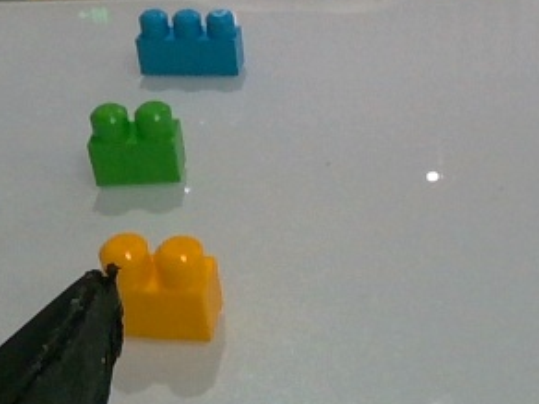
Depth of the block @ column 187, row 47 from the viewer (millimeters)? 688 millimeters
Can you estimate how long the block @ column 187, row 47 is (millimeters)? 97 millimeters
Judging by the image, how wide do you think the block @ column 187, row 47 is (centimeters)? 6.2 centimeters
